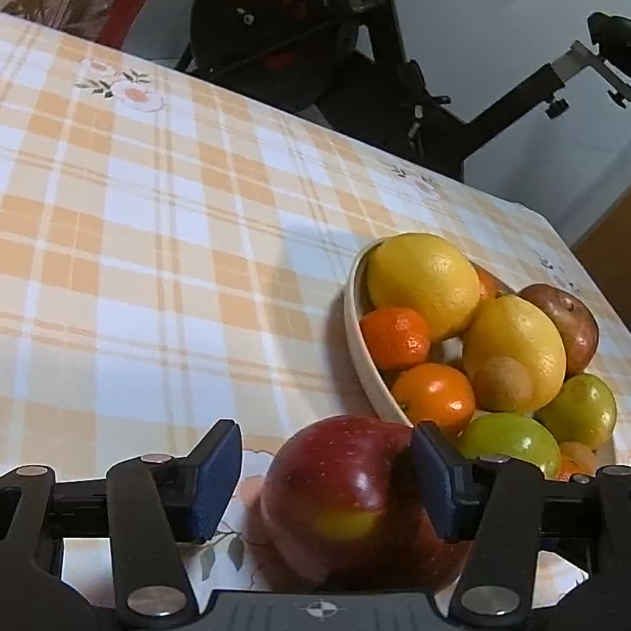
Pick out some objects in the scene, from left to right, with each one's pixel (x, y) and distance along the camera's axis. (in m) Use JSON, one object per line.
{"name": "red apple", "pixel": [340, 504], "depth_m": 0.138}
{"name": "fruit bowl", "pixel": [357, 304], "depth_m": 0.276}
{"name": "yellow fruit", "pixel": [425, 273], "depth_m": 0.272}
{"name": "brown fruit", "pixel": [502, 383], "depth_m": 0.243}
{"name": "yellow fruit", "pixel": [507, 325], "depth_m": 0.269}
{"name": "green fruit", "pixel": [517, 435], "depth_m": 0.224}
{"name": "brown fruit", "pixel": [577, 327], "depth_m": 0.308}
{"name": "green fruit", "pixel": [584, 410], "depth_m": 0.284}

